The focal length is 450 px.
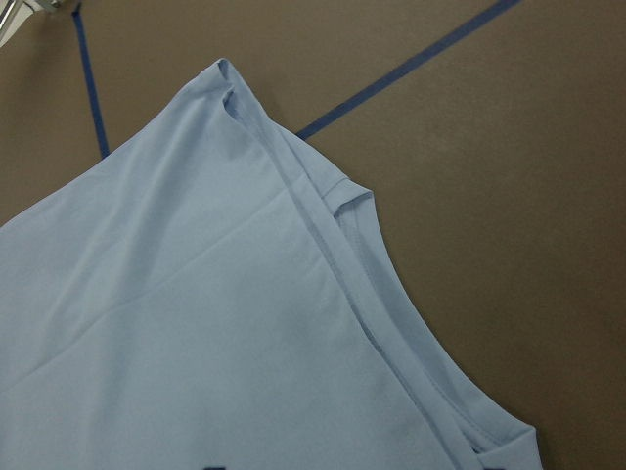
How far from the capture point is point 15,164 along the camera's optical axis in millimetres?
478

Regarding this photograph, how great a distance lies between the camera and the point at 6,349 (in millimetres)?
382

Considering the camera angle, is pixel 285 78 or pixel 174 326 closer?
pixel 174 326

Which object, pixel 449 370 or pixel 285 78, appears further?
pixel 285 78

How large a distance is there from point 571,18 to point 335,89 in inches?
6.33

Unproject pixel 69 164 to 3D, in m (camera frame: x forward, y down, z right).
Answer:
(0.441, -0.068, -0.238)

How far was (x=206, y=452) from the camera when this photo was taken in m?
0.282

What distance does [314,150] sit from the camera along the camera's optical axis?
32.8 centimetres

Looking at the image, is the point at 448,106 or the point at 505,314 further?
the point at 448,106

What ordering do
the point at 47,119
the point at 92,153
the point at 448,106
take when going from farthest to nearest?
the point at 47,119
the point at 92,153
the point at 448,106

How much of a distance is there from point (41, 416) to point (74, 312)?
8.0 centimetres

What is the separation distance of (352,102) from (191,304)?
0.615 ft

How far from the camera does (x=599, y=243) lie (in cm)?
23.7

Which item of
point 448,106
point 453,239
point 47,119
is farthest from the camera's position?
point 47,119

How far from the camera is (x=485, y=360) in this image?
0.239 metres

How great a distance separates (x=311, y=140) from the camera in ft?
1.098

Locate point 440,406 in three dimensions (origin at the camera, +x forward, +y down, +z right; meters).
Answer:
(0.237, 0.091, 0.066)

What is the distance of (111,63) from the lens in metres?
0.472

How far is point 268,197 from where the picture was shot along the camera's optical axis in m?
0.329

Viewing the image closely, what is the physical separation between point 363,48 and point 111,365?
0.997 feet

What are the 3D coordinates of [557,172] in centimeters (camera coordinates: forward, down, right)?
(25.8, -3.5, 13.8)

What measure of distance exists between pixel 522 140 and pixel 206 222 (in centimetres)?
22.5

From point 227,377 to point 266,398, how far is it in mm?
32
